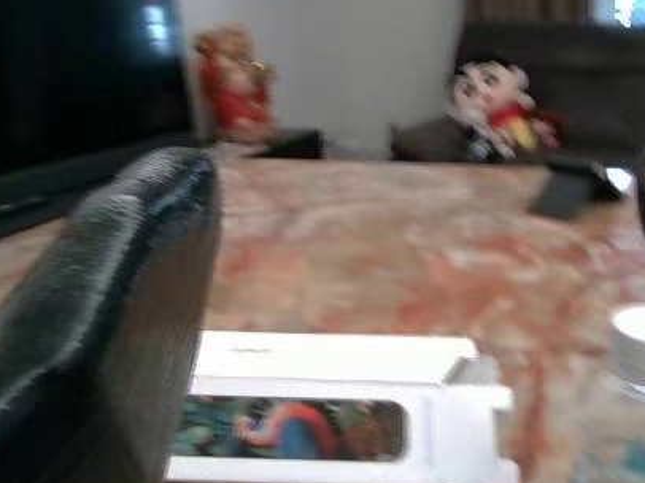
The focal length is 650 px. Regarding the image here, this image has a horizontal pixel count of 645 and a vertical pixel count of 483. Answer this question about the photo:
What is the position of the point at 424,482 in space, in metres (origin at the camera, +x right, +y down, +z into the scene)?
(0.056, 0.132, 0.355)

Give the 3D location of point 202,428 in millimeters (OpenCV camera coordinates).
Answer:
(-68, 107, 380)

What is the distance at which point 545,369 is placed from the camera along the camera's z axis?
18.06 inches

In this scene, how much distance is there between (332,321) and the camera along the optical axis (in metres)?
0.57

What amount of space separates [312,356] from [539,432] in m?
0.15

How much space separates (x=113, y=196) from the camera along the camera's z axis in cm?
7.6

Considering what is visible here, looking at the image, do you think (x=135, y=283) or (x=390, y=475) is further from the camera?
(x=390, y=475)

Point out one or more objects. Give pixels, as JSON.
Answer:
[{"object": "small clear water bottle", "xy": [644, 455]}]

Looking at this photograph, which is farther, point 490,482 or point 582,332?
point 582,332

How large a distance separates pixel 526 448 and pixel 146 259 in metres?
0.36

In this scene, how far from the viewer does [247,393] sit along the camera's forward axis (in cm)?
39.1

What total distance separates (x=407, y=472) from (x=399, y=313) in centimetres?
21.9

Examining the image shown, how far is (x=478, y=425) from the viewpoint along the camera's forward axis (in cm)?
37.1

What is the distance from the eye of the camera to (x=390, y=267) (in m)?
0.67

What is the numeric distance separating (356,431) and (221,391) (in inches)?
3.31

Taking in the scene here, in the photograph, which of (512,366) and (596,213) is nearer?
(512,366)

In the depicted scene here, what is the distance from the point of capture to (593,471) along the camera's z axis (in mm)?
251

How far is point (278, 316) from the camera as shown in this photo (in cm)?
58.4
